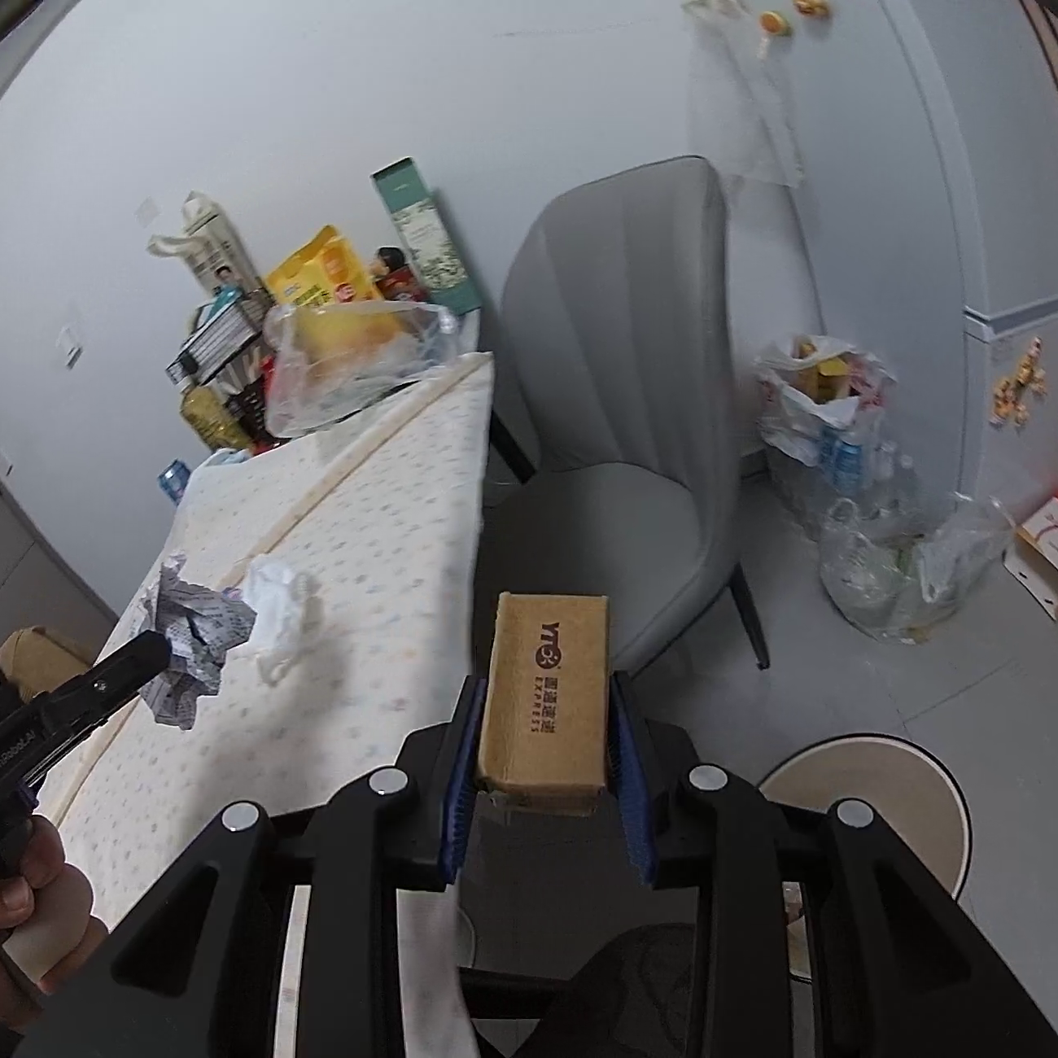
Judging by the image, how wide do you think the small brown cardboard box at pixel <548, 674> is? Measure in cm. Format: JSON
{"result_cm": 2.5}
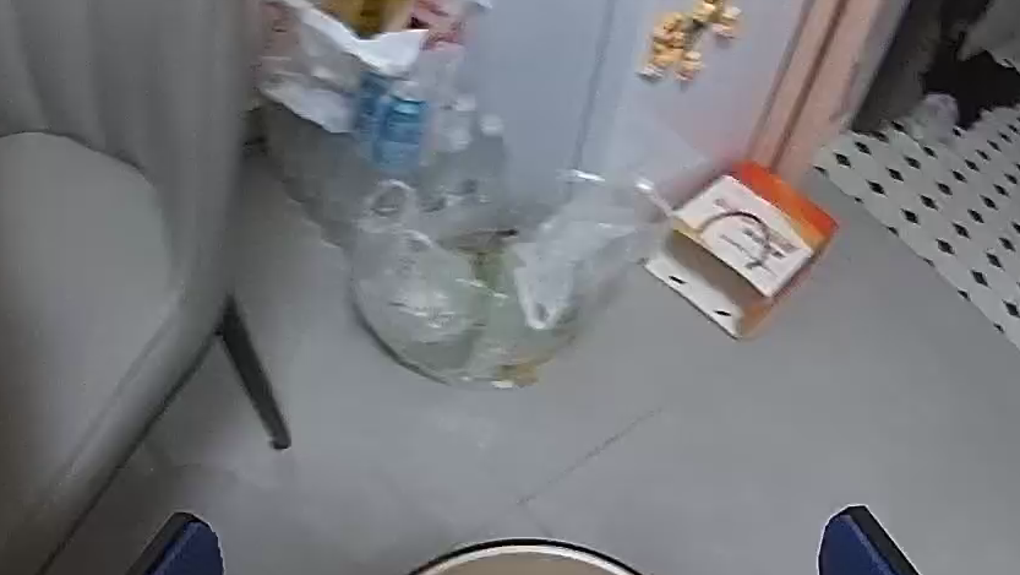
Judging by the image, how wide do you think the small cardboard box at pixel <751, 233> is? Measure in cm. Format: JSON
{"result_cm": 20.5}
